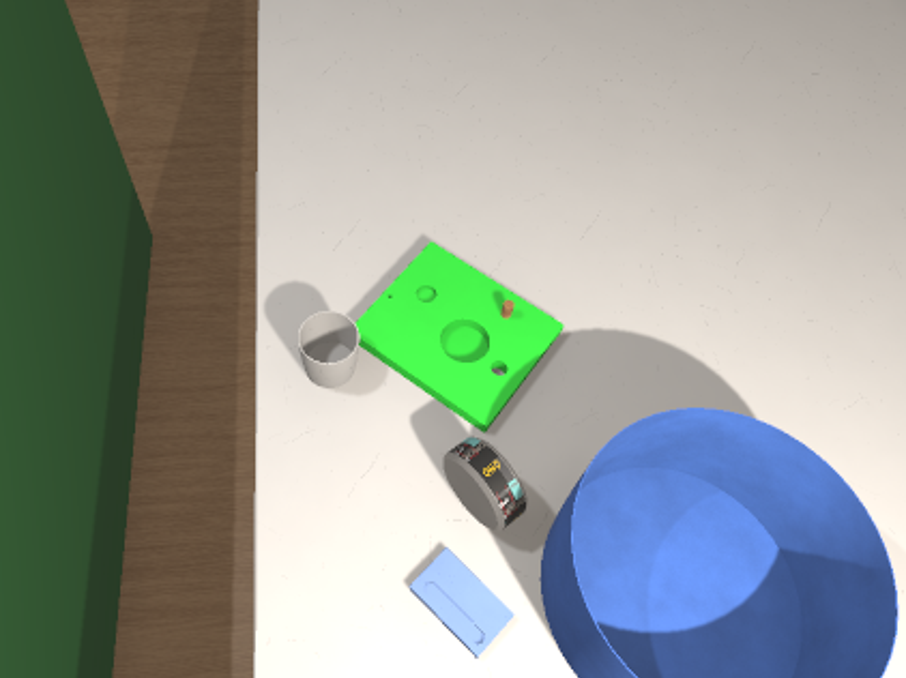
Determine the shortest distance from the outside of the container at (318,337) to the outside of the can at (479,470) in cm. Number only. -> 13.2
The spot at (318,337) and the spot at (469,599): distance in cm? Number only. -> 30.2
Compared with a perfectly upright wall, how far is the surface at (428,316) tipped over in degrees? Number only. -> 90
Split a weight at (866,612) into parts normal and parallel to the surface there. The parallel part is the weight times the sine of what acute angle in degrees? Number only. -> 89
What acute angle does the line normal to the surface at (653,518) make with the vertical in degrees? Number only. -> 0
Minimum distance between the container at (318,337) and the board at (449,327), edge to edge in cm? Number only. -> 0.9
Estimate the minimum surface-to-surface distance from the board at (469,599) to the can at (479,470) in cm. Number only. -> 3.9
